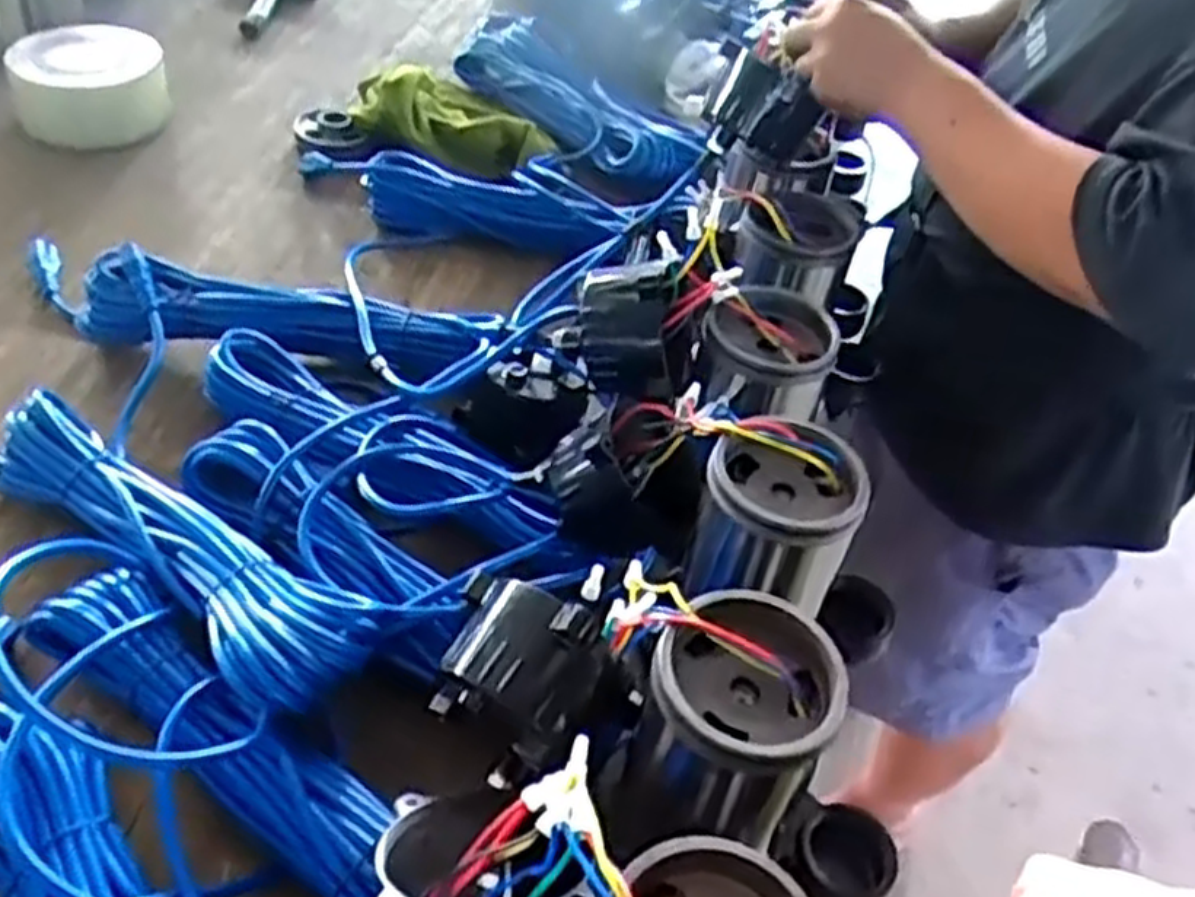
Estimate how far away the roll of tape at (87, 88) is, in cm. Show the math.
Edges: (6, 82), (169, 84)
Physical size ≈ 17.8 cm
Size in the image = √((169 - 6)² + (84 - 82)²) = 163 px
Focal length ≈ 1020 px
Distance from the camera = focal length × physical size / size in the image = 1020 × 17.8 / 163 = 111.4 cm
